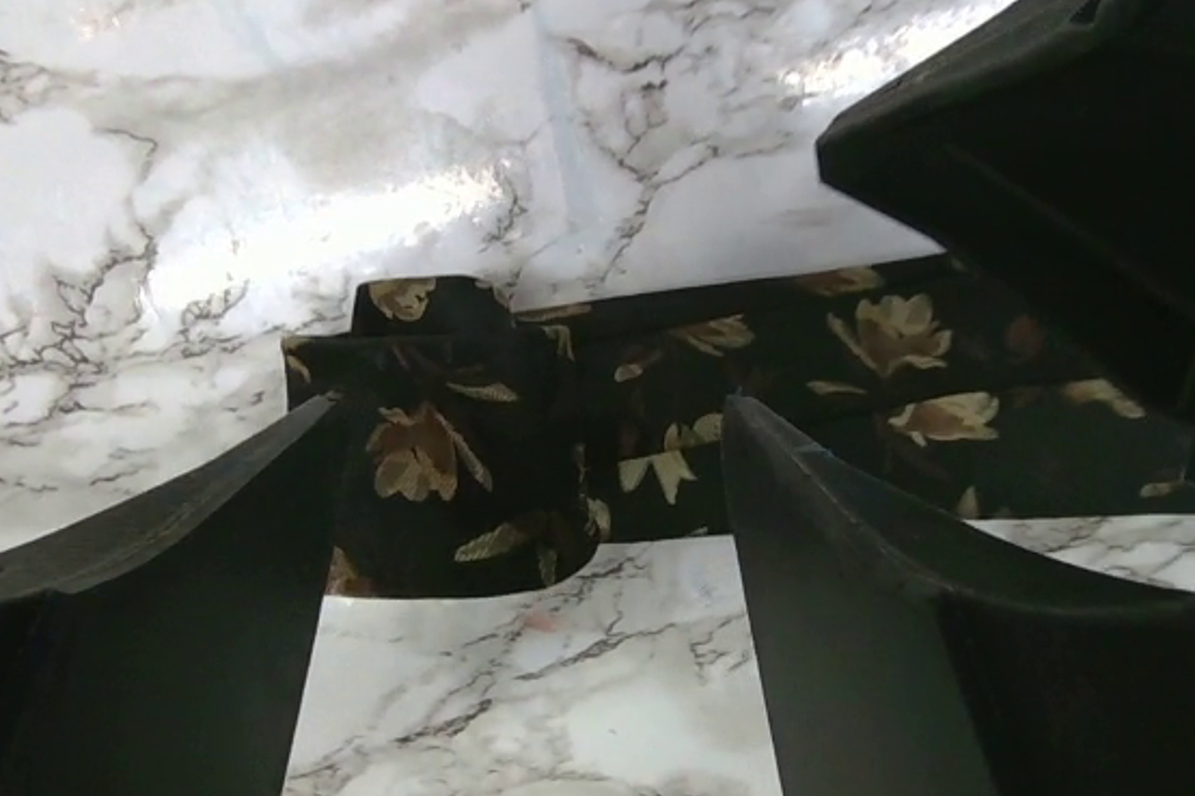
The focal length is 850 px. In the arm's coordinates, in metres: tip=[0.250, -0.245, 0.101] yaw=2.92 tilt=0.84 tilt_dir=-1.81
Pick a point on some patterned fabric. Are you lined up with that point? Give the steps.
Patterned fabric: at (529, 438)
Spot straight below the gripper: (533, 401)
Offset right in the picture ≈ -0.001 m
Offset up in the picture ≈ -0.007 m
Picture right, in the arm's axes = (cos(yaw), sin(yaw)) = (cos(2.92), sin(2.92)) = (-0.976, 0.220)
Picture up, in the arm's axes = (-sin(yaw), cos(yaw)) = (-0.220, -0.976)
Move = offset right × picture right + offset up × picture up = -0.001 × (-0.976, 0.220) + (-0.007) × (-0.220, -0.976) = (0.003, 0.007) m
Target = tip + move = (0.250, -0.245) + (0.003, 0.007) = (0.253, -0.238) m
Length of the move = √(0.003² + 0.007²) = 0.008 m
Lined up (within 0.02 m)? 0.008 < 0.02, so yes
